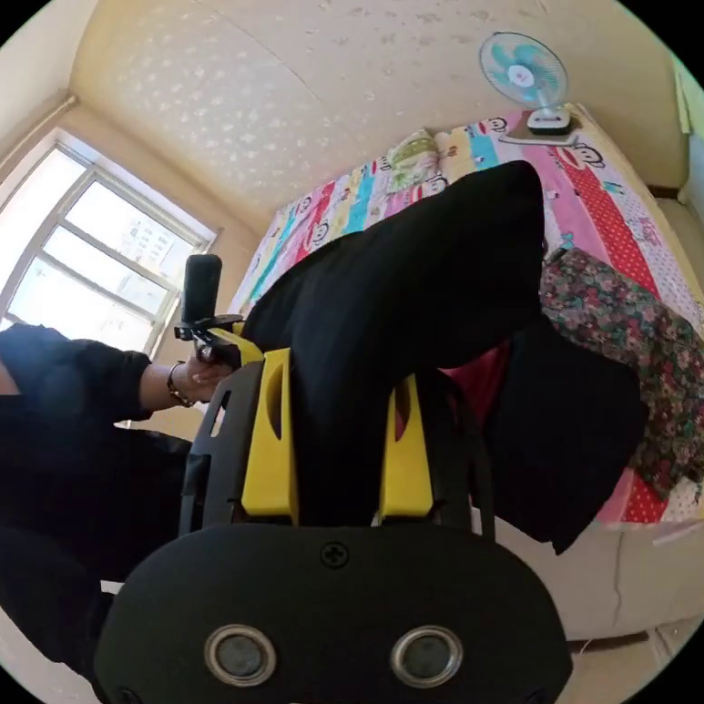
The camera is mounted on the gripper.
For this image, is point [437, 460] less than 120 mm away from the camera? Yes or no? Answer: Yes.
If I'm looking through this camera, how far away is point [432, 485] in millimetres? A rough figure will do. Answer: Approximately 64 mm.
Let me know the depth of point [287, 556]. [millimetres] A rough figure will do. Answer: Maybe 42 mm.
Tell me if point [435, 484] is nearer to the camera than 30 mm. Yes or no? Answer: No.
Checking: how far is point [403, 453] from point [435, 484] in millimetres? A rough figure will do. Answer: ~14 mm
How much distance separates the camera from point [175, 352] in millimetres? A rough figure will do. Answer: 1602 mm from the camera.
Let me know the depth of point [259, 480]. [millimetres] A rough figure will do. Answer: Roughly 63 mm.
